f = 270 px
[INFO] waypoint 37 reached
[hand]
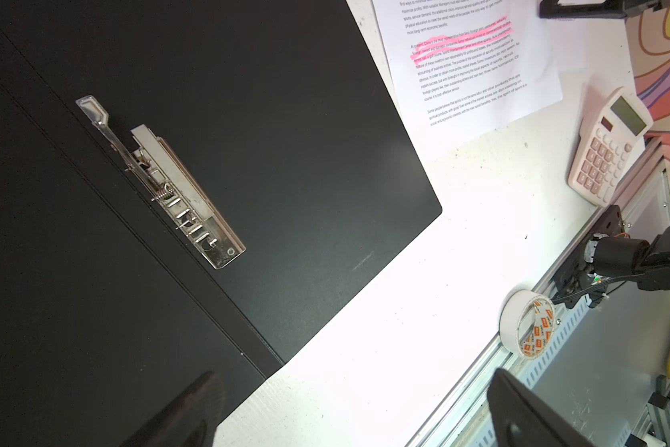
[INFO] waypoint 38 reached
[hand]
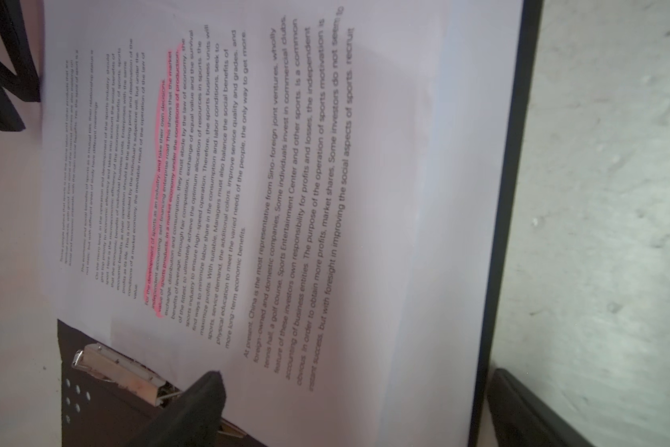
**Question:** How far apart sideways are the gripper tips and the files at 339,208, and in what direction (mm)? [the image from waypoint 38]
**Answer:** 3 millimeters left

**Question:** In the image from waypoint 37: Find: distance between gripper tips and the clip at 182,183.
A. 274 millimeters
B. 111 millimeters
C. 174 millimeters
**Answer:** C

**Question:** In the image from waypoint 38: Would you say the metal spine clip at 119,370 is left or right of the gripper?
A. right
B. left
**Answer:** B

